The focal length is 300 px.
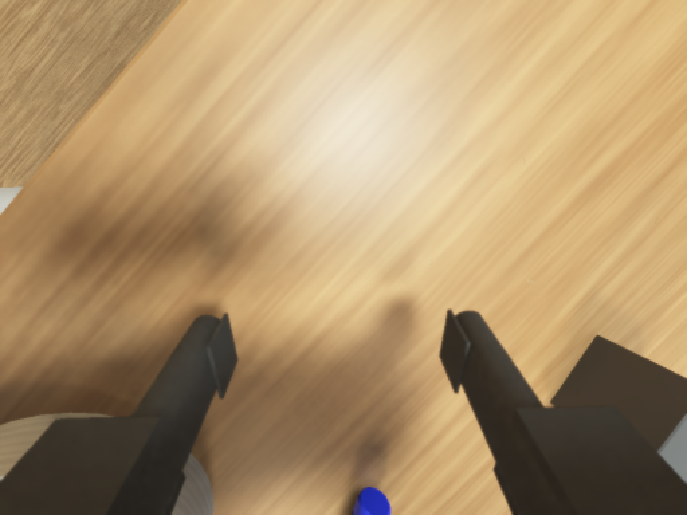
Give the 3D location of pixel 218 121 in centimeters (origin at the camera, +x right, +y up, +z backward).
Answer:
(-3.9, 4.2, -9.5)

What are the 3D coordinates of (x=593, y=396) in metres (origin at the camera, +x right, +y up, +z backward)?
(0.115, -0.064, -0.140)

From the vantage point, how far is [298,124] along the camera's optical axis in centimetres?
10.0

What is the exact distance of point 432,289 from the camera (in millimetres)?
125

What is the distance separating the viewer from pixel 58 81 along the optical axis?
1.670 feet

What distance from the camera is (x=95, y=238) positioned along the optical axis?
0.10 metres

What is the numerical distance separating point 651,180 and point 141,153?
0.662ft

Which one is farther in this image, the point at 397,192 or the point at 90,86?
the point at 90,86

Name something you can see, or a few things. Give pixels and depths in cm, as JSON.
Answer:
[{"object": "cube", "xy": [633, 394], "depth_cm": 12.8}]

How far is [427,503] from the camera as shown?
156 mm

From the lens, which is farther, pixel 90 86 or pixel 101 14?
pixel 90 86

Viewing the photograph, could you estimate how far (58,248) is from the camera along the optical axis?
94 millimetres

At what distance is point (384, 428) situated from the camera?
0.14 meters

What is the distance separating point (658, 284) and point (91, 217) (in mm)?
242

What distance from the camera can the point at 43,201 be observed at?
91 millimetres

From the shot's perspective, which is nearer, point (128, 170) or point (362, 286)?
point (128, 170)

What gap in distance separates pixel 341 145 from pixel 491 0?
70 millimetres

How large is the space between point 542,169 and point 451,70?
0.179 ft
